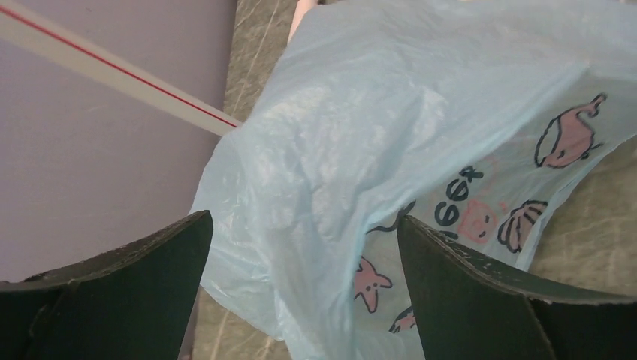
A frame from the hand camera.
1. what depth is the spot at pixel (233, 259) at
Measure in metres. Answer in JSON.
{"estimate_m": 0.239}
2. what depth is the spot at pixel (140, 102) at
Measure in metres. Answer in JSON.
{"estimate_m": 0.461}
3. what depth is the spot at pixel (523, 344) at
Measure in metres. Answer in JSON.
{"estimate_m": 0.060}
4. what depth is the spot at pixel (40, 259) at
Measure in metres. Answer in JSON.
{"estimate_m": 0.350}
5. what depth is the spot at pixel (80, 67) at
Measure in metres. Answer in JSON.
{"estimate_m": 0.238}
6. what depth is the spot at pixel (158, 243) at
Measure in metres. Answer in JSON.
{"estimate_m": 0.103}
